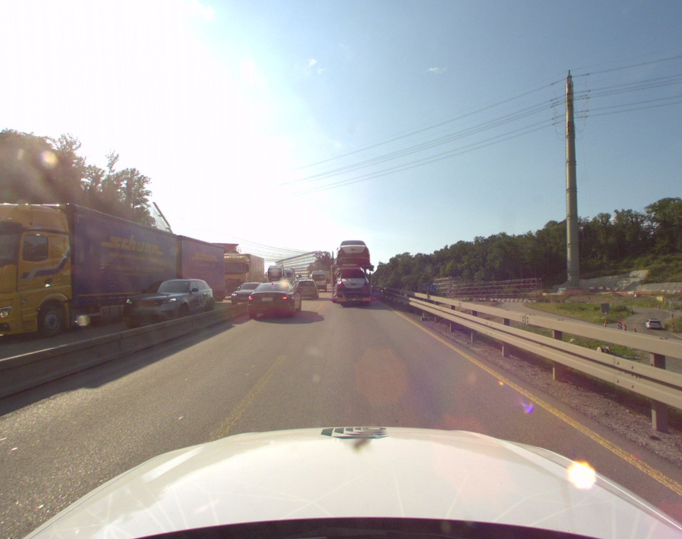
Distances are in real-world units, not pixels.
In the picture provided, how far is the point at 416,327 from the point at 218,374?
7.25 meters

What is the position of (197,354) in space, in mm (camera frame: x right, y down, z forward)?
(-3056, 1783, 8490)

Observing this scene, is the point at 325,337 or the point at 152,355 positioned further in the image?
the point at 325,337

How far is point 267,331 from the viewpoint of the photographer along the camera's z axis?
12.0 metres

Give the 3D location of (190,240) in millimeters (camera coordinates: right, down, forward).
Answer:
(-8421, -1564, 22440)

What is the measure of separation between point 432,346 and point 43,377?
23.6 feet

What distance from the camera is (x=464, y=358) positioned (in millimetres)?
7432

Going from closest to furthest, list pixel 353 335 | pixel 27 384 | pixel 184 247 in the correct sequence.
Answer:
pixel 27 384
pixel 353 335
pixel 184 247

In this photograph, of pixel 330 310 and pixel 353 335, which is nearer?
pixel 353 335

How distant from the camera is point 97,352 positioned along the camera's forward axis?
295 inches

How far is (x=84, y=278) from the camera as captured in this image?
43.2 ft

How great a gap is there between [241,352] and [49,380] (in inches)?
130

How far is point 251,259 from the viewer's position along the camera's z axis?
37.1 meters

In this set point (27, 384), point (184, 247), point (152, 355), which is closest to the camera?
point (27, 384)

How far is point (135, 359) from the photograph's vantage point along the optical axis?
7.82 meters

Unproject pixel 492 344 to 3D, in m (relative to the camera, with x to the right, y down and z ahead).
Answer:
(3.77, 1.85, 9.79)

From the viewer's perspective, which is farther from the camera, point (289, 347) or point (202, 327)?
point (202, 327)

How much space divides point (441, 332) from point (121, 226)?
12527 mm

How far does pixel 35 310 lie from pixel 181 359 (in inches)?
243

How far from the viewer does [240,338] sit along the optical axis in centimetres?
1068

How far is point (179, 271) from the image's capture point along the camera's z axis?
21175 millimetres

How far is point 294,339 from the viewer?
10415mm

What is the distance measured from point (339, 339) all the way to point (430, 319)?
212 inches
